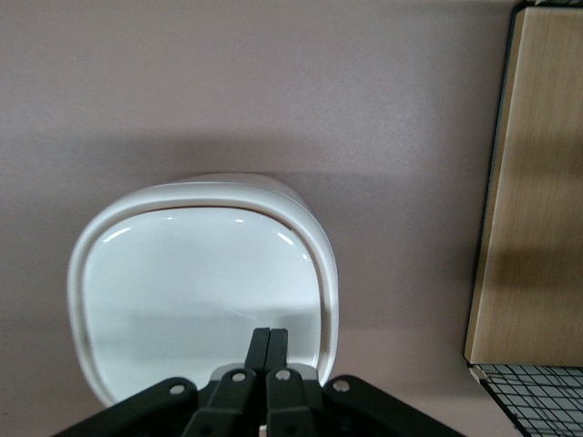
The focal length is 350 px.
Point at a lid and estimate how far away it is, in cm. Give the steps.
Location: (187, 266)
Opposite edges: (69, 300), (336, 272)
Size in pixels = sqrt((336 - 69)^2 + (300 - 272)^2) = 268 px
True size ≈ 12.7 cm
Distance from the camera = focal length * true size / size in pixels = 350 * 12.7 / 268 = 16.6 cm
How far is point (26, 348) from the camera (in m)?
0.320
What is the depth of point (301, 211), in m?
0.170
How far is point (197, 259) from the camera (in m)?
0.161
